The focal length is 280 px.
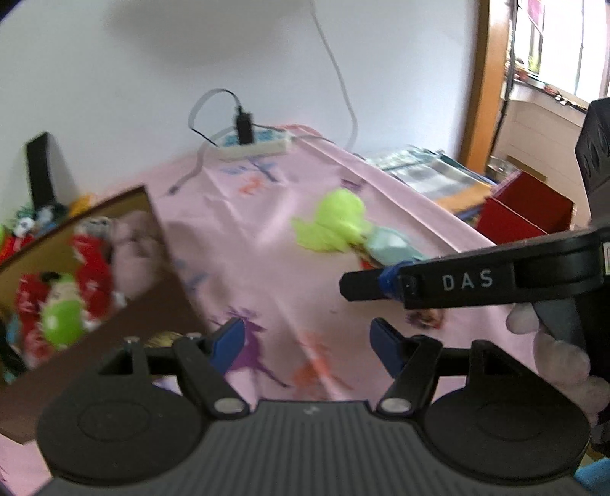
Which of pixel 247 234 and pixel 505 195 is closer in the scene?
pixel 247 234

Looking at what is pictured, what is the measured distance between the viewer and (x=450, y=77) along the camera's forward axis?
0.957 m

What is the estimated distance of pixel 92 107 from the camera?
412 millimetres

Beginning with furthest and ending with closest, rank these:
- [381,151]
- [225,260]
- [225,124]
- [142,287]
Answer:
[381,151] → [225,124] → [225,260] → [142,287]

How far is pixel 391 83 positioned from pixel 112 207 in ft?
3.021

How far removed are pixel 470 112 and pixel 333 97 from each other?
2.813 ft

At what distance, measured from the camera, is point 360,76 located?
75.6 centimetres

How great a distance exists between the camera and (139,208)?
31.6cm

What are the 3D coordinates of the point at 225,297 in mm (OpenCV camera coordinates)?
(-103, 51, 316)

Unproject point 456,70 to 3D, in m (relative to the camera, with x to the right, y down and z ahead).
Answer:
(0.632, -0.810, 0.950)

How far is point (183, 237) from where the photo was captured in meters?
0.393

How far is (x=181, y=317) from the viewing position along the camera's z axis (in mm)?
213

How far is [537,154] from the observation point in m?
1.740

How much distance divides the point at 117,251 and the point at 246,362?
0.557 ft

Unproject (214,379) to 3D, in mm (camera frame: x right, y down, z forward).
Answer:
(-28, 35, 70)

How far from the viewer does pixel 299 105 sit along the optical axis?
28.29 inches

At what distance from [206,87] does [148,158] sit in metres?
0.218

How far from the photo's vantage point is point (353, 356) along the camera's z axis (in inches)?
10.25

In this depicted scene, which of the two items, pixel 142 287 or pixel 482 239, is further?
pixel 482 239

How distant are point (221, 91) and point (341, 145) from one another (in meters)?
0.435

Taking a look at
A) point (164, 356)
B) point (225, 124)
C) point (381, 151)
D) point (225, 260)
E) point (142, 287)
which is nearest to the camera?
point (164, 356)

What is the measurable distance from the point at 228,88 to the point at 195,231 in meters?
0.412

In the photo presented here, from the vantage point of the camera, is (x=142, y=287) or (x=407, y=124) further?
(x=407, y=124)
